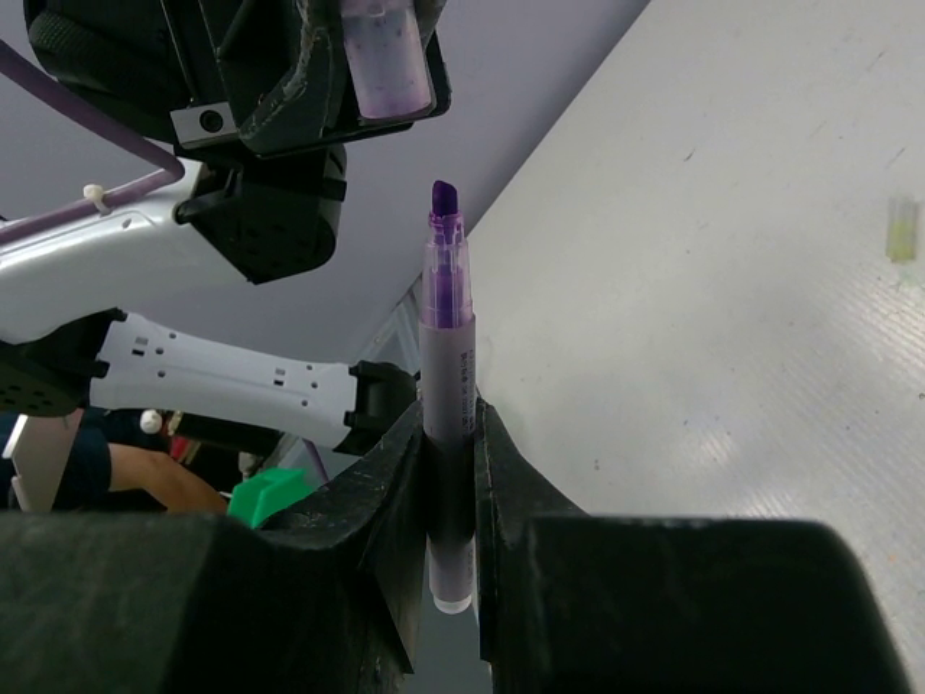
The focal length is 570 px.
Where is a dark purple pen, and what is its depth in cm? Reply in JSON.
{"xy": [448, 318], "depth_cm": 10.8}
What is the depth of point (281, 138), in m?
0.15
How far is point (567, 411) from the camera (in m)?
0.51
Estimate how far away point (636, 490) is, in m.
0.43
